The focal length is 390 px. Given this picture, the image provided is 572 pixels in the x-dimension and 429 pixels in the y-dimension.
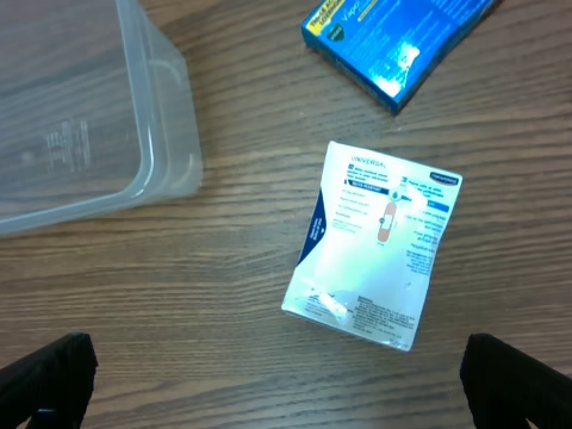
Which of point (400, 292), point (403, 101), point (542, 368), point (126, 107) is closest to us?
point (542, 368)

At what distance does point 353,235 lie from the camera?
9.13 inches

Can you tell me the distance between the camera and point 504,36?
0.254 meters

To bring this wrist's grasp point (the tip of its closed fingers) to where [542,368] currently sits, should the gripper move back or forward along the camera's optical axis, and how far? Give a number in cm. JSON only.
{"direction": "back", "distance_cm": 2.1}

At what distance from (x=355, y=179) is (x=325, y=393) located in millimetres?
153

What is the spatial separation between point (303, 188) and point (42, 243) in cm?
22.0

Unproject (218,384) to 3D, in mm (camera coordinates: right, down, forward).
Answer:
(-50, 126, 286)

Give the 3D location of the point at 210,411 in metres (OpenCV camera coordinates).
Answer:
(-0.057, 0.148, 0.287)

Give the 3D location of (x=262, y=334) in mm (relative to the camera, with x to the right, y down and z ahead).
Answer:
(-17, 87, 280)

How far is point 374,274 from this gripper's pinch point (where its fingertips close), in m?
0.144

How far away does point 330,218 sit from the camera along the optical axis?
23.6cm

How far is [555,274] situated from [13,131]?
1.375ft

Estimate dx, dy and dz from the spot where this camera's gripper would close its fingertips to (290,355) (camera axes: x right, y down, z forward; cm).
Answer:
(0.6, 6.7, 18.2)

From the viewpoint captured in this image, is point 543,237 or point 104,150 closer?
point 543,237

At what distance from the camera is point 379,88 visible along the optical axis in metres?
0.240

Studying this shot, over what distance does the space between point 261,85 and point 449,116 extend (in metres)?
0.131

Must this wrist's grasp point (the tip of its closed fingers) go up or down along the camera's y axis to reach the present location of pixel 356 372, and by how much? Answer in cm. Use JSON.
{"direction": "down", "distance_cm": 7.5}

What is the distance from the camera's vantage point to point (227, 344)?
285 millimetres

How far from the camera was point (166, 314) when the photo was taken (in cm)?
29.2

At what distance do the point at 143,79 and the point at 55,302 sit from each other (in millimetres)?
216

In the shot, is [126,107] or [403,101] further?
[126,107]

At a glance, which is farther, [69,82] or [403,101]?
[69,82]

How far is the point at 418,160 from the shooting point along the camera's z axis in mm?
262

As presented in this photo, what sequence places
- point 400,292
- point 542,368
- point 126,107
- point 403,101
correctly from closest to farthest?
point 542,368
point 400,292
point 403,101
point 126,107

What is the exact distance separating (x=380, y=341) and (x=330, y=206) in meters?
0.084

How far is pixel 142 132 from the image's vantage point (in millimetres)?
190

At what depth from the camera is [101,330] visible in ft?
0.988
